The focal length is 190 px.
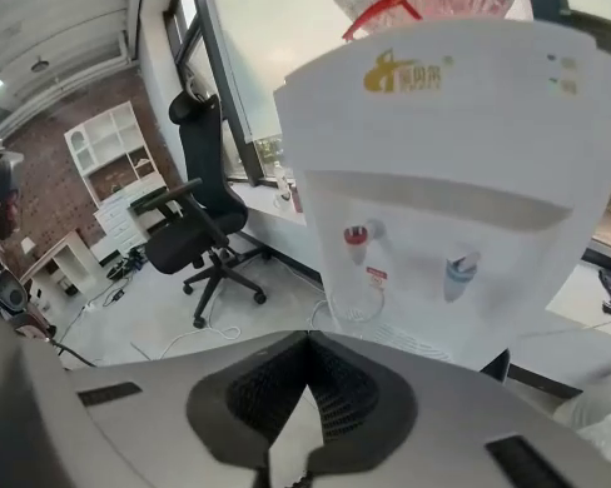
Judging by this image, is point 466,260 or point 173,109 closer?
point 466,260

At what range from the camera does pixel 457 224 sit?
0.460 ft

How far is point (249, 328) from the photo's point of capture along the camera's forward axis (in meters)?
0.923

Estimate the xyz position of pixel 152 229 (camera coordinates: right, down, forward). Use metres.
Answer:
(-2.423, -0.207, 2.530)

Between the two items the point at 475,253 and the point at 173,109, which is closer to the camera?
the point at 475,253

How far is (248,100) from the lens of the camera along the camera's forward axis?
3.750 ft

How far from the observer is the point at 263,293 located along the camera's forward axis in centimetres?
104.0

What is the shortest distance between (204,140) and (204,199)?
1.084ft

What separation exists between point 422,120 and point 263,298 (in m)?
1.064

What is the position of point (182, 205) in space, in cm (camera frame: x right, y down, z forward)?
(-49.4, -14.9, 67.5)

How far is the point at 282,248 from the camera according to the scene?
1.196m

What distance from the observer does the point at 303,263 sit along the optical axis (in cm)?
109.2

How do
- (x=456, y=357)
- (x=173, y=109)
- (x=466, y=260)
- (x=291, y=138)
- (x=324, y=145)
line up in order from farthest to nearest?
(x=173, y=109)
(x=456, y=357)
(x=291, y=138)
(x=324, y=145)
(x=466, y=260)

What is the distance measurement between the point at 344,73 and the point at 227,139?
1.917 m

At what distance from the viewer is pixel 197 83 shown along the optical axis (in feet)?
2.372

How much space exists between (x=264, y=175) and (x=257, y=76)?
783mm

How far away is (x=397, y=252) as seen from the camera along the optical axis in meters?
0.224

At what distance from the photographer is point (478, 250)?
0.135 m

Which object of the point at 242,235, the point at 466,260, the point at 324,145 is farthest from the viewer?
the point at 242,235

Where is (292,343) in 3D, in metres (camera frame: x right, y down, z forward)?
(-0.007, 0.054, 0.096)

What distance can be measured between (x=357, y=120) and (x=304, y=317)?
0.917 meters

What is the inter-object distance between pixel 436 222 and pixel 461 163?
6.9 cm

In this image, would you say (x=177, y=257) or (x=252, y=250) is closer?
(x=177, y=257)
